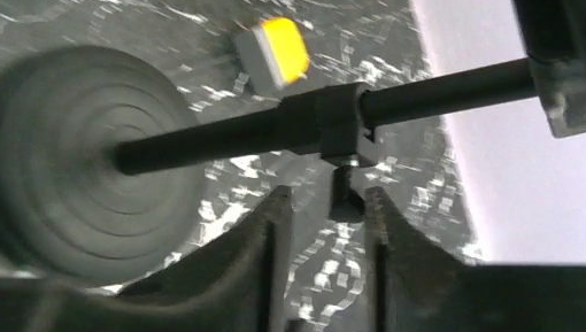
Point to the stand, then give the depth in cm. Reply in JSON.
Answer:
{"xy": [209, 132], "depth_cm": 19.9}

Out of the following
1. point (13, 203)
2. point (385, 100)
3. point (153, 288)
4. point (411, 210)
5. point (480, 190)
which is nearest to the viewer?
point (153, 288)

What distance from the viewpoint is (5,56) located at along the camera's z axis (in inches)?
8.73

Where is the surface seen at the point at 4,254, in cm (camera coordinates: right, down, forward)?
(-11.3, 3.5, 21.3)

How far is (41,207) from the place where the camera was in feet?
0.74

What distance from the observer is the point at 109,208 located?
0.25m

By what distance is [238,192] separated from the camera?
0.32 meters

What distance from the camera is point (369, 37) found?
1.639ft

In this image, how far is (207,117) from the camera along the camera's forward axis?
1.014ft

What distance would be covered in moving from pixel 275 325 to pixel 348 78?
0.36 m

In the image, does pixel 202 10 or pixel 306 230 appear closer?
pixel 202 10

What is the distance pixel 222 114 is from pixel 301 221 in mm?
103

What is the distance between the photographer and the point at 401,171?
1.697ft

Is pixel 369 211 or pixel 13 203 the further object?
pixel 13 203

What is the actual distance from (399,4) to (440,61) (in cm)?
10.5

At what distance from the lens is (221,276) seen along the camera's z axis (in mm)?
82

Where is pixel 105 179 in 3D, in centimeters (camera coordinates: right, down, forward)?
(-8.9, 0.6, 25.1)

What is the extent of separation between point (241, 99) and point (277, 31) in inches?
2.07
